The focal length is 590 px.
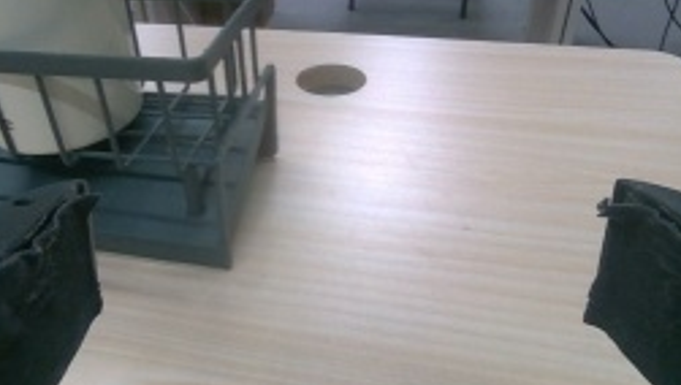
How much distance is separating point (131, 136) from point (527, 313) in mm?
206

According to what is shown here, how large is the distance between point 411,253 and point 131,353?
0.434 feet

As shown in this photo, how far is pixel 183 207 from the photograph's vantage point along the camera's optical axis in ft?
0.90

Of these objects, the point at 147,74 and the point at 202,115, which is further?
the point at 202,115

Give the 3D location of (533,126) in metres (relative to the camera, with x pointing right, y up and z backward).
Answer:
(0.118, 0.042, -0.374)

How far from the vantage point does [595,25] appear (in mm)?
1980

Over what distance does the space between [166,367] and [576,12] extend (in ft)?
5.32

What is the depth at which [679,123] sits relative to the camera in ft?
1.24

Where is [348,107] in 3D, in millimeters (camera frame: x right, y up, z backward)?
(5, 57, -391)

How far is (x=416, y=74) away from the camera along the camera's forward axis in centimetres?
43.0

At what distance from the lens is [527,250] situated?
0.29 meters

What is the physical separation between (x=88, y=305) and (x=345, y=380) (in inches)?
6.09

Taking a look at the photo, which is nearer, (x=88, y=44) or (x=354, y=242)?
(x=88, y=44)

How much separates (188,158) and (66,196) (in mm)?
179

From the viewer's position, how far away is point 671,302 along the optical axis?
0.08 meters

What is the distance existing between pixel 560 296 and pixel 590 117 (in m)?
0.16

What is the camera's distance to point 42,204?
0.08 meters

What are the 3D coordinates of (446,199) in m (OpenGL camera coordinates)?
(0.055, -0.003, -0.317)

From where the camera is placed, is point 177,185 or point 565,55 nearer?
point 177,185

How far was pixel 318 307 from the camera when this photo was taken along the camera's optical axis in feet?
0.84

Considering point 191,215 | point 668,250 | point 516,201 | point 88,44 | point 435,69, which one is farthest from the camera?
point 435,69

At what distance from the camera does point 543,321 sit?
0.25m

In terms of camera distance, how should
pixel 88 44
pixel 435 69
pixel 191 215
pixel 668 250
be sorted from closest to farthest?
pixel 668 250
pixel 88 44
pixel 191 215
pixel 435 69
